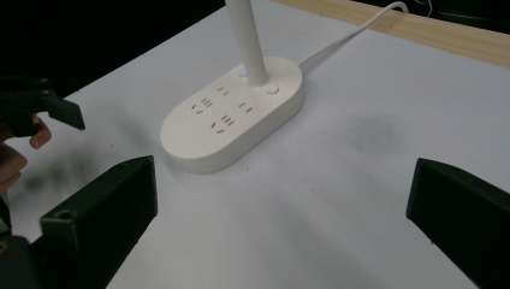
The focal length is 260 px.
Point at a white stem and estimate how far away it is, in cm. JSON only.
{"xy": [249, 40], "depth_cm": 25.4}
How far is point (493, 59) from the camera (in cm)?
28.4
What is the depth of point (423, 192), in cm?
8.4
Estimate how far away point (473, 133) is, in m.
0.235
